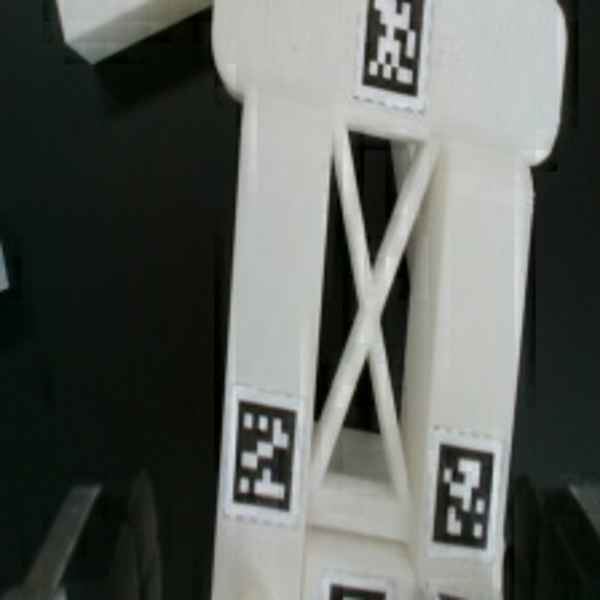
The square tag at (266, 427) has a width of 1 inch.
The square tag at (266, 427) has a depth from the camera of 6 inches.
